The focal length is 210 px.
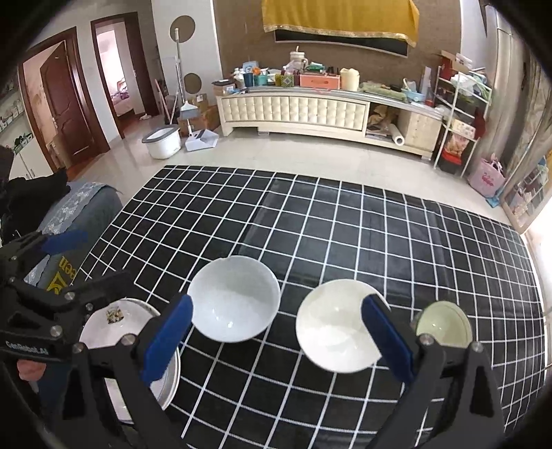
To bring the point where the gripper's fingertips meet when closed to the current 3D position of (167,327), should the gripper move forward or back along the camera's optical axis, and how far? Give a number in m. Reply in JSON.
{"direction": "back", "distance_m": 0.051}

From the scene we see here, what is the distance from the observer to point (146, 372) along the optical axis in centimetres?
5.5

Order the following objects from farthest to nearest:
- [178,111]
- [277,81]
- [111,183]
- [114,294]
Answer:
[178,111] → [111,183] → [277,81] → [114,294]

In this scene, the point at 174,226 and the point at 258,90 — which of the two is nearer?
the point at 174,226

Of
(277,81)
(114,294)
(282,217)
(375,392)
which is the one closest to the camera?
(114,294)

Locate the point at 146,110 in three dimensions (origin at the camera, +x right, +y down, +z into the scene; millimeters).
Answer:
(-2236, -2117, 2621)

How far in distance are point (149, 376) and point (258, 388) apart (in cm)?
20.9

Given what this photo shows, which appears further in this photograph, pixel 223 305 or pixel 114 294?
pixel 223 305

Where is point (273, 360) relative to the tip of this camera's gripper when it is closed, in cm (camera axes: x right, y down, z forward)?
(-0.6, 12.4, 10.6)

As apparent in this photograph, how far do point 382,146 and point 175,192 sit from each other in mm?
1569

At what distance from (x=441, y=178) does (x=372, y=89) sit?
0.816 m

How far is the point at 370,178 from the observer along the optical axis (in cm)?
117.4

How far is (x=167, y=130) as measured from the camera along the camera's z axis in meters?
1.434

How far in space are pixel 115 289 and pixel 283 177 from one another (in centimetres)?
42.4

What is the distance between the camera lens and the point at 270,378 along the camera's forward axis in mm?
220

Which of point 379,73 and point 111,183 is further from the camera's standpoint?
point 111,183

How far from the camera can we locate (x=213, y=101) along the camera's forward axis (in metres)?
1.733

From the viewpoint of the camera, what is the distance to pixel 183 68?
1.450m

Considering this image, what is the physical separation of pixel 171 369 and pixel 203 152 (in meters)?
1.597

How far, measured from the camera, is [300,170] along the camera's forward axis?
4.064 ft

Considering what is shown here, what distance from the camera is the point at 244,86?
4.223 ft

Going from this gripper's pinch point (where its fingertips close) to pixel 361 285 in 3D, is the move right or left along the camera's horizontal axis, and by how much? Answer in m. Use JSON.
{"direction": "right", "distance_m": 0.101}

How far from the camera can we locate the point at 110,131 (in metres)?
1.957

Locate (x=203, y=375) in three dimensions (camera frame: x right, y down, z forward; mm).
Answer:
(-98, 186, 221)

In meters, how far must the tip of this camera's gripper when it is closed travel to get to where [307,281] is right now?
0.186

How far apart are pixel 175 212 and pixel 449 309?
529 mm

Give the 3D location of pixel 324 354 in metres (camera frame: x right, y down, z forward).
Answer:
(0.059, 0.150, 0.231)
